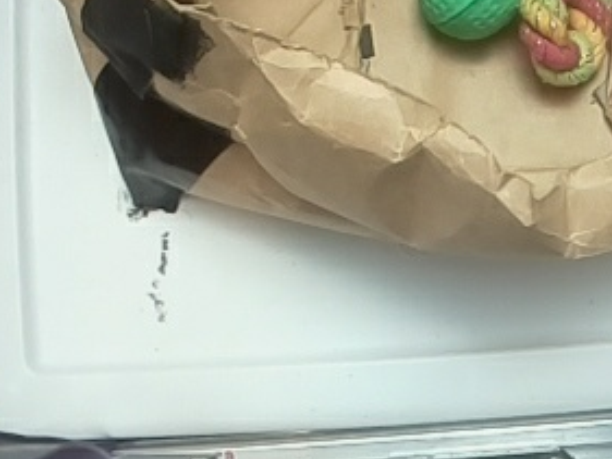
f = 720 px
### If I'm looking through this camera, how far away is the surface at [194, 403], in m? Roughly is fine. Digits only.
0.30

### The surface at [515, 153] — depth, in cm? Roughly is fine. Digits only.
28

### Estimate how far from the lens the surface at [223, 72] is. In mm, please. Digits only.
192

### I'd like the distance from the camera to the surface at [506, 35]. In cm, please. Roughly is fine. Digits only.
29

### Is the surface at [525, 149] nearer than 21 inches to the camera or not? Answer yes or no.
Yes

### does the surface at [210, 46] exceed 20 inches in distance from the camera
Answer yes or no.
No

